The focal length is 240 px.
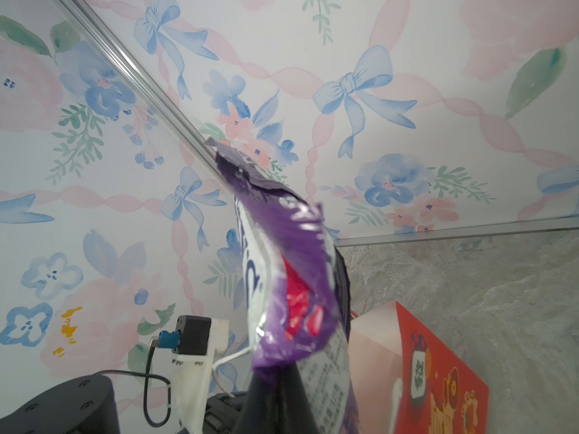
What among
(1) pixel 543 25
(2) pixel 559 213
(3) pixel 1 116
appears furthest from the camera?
(2) pixel 559 213

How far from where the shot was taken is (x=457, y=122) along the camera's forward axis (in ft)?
1.40

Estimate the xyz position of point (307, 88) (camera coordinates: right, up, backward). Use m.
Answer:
(0.031, 0.231, -0.467)

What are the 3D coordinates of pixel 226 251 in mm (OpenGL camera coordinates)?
(-184, -92, -687)

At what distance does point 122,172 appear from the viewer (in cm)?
50.8

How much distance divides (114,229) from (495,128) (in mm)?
710

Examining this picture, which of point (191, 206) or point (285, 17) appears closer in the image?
point (285, 17)

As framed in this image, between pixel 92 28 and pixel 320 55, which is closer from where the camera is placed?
pixel 320 55

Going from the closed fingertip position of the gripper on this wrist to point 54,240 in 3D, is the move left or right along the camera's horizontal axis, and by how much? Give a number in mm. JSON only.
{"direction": "left", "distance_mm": 403}

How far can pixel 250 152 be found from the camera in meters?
0.63

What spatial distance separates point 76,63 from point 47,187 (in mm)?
254

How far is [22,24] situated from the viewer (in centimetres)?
41.4

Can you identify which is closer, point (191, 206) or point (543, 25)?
point (543, 25)

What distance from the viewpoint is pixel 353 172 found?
570mm

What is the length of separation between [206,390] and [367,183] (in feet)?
1.63

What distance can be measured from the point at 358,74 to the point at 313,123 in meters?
0.12

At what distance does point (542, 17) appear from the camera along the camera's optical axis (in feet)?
1.03

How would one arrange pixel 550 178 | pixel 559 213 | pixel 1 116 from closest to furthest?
pixel 1 116 < pixel 550 178 < pixel 559 213

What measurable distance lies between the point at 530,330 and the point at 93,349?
726 millimetres

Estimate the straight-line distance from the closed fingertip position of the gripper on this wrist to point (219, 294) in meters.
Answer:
0.60

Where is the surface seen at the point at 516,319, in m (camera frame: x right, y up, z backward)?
(0.361, -0.154, -0.408)

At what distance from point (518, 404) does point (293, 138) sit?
552 mm

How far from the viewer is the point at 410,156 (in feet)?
1.62

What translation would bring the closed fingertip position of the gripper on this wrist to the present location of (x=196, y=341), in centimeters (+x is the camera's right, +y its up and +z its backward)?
(-8.0, -5.8, -12.7)

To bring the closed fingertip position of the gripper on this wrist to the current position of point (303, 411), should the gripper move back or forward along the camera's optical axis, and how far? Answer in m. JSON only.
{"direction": "back", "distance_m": 0.032}

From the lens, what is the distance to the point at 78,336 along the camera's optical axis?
1.339 feet

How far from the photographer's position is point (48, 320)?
38.1 centimetres
